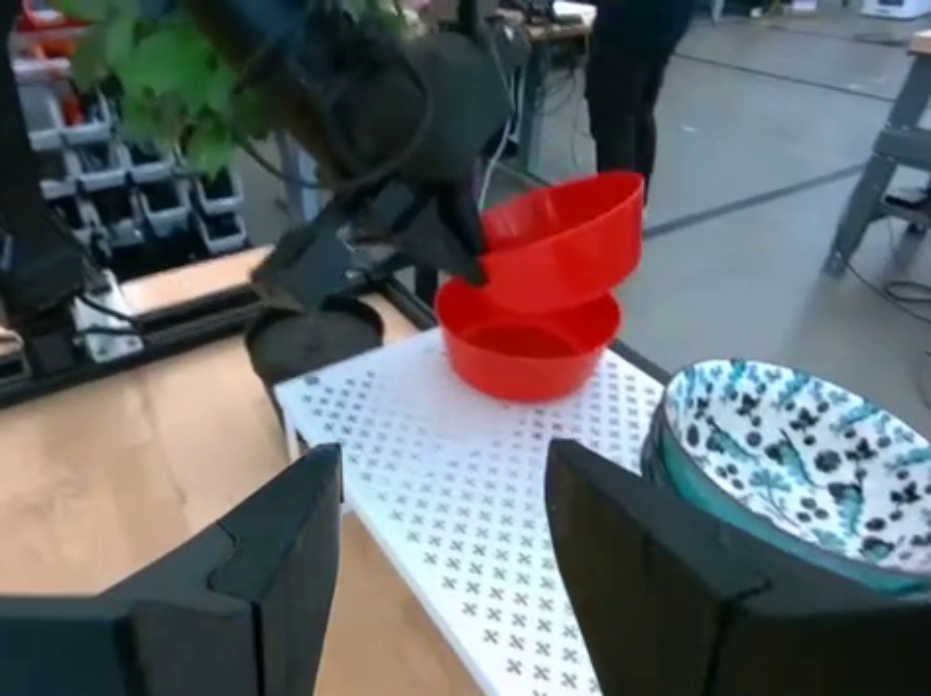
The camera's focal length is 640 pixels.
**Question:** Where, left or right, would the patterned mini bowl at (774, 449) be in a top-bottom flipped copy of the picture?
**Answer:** right

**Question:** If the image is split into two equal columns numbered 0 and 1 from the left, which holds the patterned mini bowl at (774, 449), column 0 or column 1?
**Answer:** column 1

